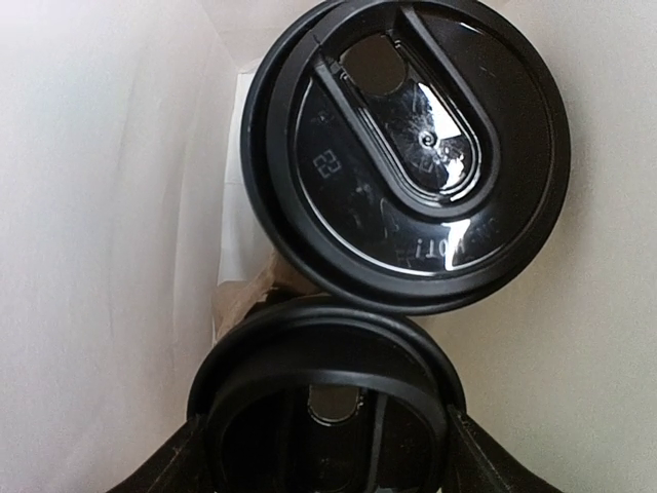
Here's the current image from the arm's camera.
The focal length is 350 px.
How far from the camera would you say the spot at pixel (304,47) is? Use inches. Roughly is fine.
The depth is 3in.
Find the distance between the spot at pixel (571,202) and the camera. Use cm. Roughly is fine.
The spot at pixel (571,202) sits about 18cm away.
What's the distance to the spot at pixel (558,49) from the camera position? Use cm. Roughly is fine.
I'd say 17cm.
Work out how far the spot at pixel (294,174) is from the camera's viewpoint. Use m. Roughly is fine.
The depth is 0.09m.
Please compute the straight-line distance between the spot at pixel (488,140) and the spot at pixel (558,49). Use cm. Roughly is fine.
That's roughly 18cm.
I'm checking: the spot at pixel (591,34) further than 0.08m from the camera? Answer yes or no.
Yes
